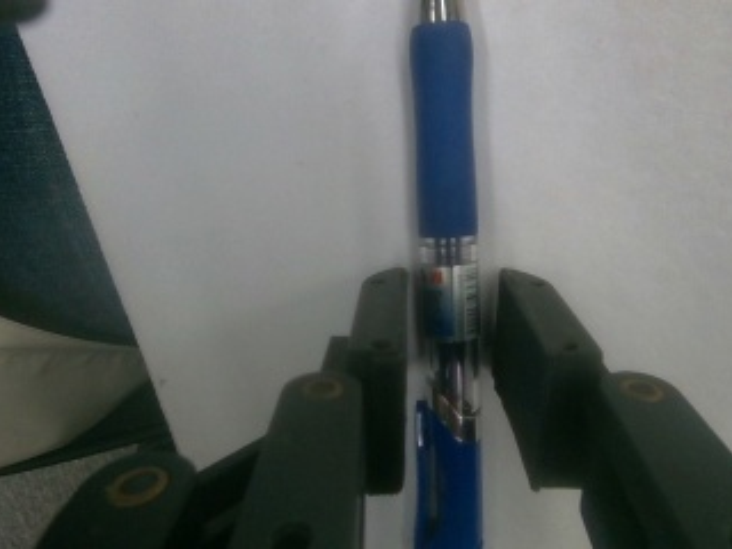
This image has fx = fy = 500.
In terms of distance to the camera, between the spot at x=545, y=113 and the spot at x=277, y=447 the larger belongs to the spot at x=545, y=113.
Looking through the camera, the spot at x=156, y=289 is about 11.5 centimetres away.
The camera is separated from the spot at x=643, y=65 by 9.4 centimetres.
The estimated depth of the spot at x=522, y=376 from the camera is 7.7 centimetres.
